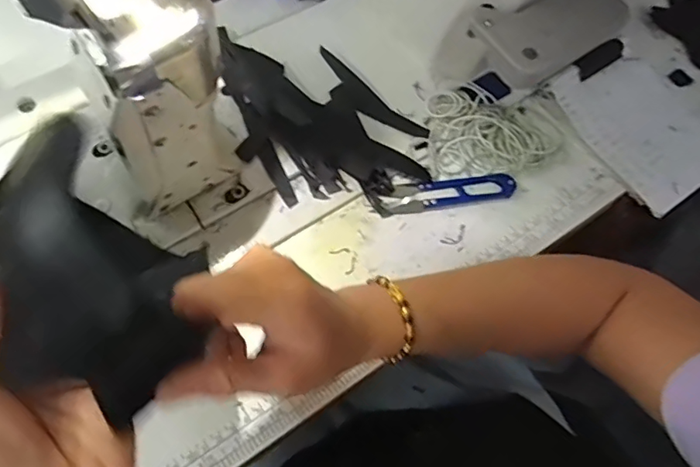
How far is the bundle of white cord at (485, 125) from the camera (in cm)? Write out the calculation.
Endpoints: (426, 142), (561, 142)
Physical span ≈ 11.6 cm
Apparent span = 561 − 426 = 135 px
Focal length ≈ 530 px
Depth = focal length × physical span / apparent span = 530 × 11.6 / 135 = 45.5 cm
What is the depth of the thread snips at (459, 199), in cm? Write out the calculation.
Endpoints: (369, 202), (517, 186)
Physical span ≈ 12.2 cm
Apparent span = √((517 − 369)² + (202 − 186)²) = 149 px
Depth = focal length × physical span / apparent span = 530 × 12.2 / 149 = 43.4 cm
